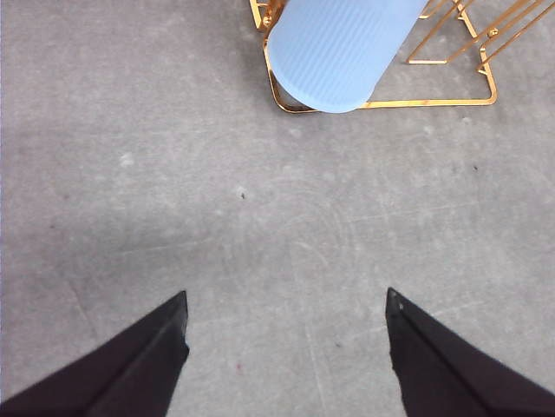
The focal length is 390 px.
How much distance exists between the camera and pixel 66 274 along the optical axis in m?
0.235

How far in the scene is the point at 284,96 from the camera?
31.9 cm

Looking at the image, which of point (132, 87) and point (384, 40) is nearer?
point (384, 40)

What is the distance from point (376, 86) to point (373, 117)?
0.032m

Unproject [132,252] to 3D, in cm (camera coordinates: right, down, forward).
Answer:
(-9.9, 2.8, 24.9)

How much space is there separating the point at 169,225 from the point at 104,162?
60 millimetres

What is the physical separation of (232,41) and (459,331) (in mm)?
290

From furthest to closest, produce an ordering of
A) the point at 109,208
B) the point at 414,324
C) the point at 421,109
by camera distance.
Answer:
the point at 421,109
the point at 109,208
the point at 414,324

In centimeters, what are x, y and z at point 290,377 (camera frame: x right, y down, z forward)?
(0.1, 11.0, 25.7)

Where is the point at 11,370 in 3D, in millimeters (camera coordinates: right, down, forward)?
(-150, 88, 212)

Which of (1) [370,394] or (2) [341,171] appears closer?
(1) [370,394]

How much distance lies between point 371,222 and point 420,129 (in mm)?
106

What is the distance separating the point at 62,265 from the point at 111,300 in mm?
35

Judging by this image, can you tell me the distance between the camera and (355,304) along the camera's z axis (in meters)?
0.286

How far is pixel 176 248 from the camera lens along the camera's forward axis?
0.258m

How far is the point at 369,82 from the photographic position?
26.3 centimetres

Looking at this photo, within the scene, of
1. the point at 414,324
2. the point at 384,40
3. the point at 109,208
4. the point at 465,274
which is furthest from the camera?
the point at 465,274

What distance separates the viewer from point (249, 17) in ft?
1.092

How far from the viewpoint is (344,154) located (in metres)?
0.322

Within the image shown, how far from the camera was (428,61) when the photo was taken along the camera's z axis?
0.378 m

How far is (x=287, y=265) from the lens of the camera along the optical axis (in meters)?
0.279

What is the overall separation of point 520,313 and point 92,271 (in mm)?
327

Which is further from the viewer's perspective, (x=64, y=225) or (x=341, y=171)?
(x=341, y=171)
